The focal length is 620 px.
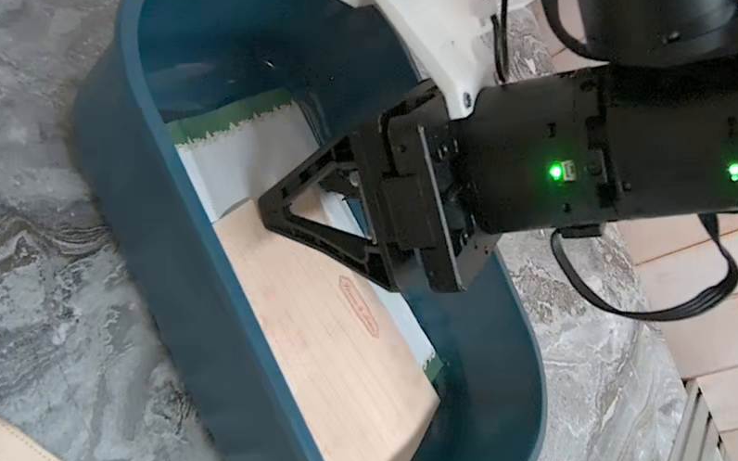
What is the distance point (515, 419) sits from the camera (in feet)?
1.007

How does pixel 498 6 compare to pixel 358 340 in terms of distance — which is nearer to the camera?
pixel 498 6

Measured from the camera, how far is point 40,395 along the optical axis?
0.218m

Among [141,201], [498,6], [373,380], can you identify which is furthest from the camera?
[373,380]

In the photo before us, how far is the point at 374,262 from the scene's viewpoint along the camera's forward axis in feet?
0.822

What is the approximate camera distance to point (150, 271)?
234 mm

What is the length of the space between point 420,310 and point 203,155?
135 millimetres

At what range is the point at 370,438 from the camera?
0.297 m

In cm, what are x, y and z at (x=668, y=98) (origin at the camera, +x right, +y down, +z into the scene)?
(9.6, -3.9, 18.6)

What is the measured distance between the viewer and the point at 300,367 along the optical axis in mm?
281

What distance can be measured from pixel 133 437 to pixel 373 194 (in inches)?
4.51

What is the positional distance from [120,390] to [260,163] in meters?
0.112

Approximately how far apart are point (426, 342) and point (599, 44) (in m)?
0.197

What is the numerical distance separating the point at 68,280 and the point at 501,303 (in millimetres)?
188

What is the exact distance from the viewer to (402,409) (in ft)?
1.039

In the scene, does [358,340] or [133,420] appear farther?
[358,340]

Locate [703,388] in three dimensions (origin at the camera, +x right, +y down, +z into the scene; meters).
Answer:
(0.395, 0.174, 0.693)

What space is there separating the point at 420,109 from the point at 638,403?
1.467ft

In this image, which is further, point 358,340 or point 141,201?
point 358,340

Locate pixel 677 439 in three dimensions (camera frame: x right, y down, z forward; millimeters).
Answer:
(311, 196, 597)

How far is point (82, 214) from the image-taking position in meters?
0.246

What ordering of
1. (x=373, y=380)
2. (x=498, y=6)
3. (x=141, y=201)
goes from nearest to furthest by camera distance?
1. (x=141, y=201)
2. (x=498, y=6)
3. (x=373, y=380)

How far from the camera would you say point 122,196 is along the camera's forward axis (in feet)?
0.749
